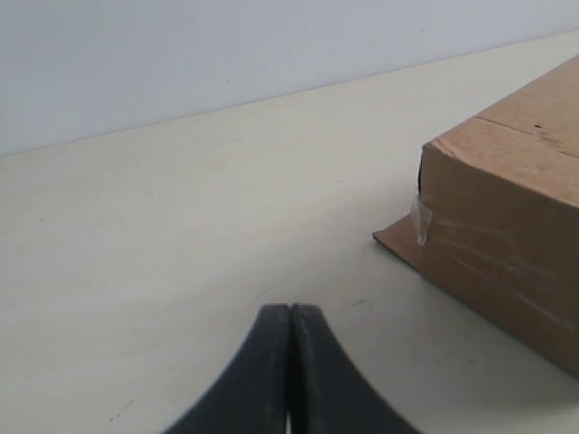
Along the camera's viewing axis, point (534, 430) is 10.5 in out.
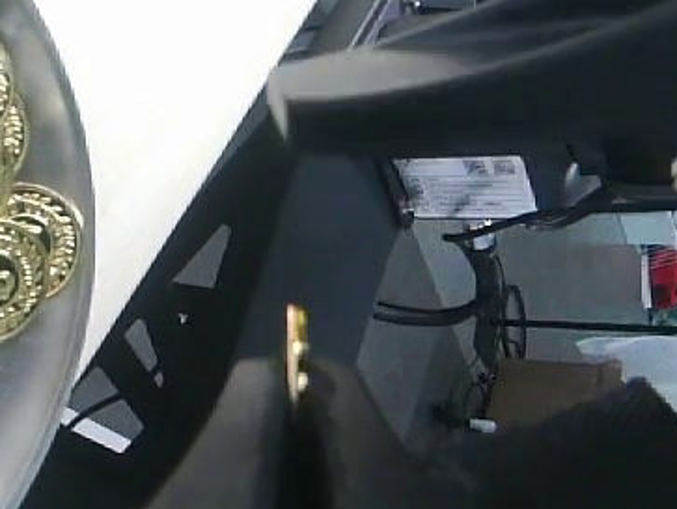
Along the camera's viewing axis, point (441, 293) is 104.2 in out.
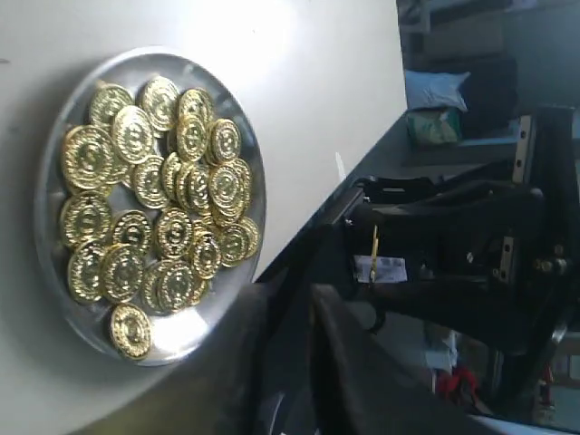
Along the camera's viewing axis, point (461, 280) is 10.0 in out.
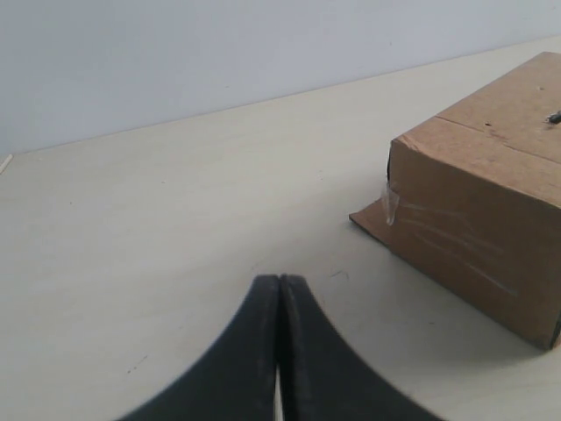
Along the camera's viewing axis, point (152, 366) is 12.5 in out.
